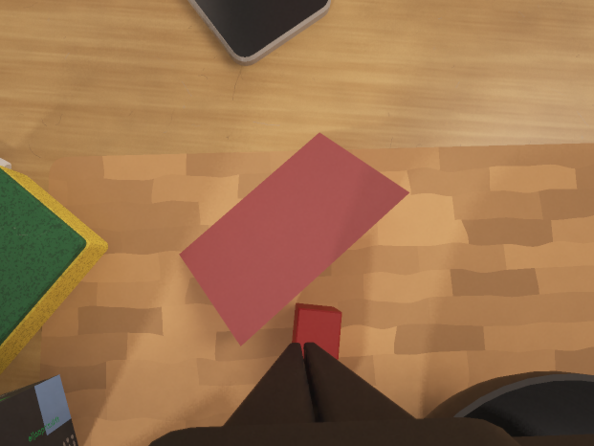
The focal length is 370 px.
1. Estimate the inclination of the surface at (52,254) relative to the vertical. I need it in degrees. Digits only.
90
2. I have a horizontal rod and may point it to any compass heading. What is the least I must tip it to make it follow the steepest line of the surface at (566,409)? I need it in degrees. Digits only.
58
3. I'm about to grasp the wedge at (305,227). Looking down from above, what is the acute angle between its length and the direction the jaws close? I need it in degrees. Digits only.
40
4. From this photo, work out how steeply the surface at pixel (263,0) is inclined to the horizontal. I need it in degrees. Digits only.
0
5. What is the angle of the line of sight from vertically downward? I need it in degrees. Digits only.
8
